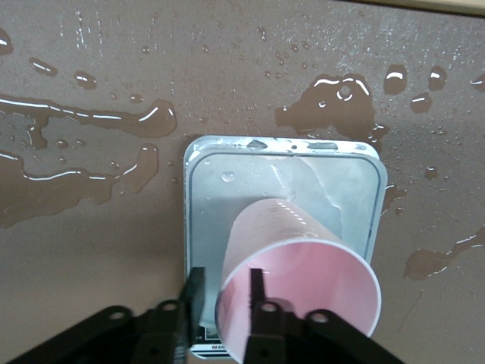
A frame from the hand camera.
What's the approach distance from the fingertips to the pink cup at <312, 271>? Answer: 4.6 centimeters.
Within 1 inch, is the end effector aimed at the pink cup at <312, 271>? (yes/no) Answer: No.
